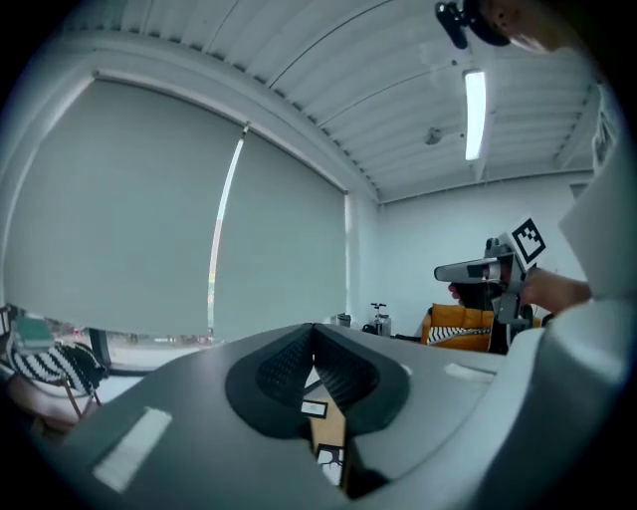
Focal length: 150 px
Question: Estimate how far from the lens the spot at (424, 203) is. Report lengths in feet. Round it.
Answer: 8

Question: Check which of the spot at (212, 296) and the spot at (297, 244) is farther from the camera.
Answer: spot at (297, 244)

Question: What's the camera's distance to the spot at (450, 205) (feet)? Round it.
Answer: 7

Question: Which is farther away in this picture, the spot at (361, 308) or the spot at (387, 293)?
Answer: spot at (387, 293)

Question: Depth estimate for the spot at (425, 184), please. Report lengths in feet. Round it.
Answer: 8

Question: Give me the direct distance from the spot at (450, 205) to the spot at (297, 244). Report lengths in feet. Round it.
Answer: 9

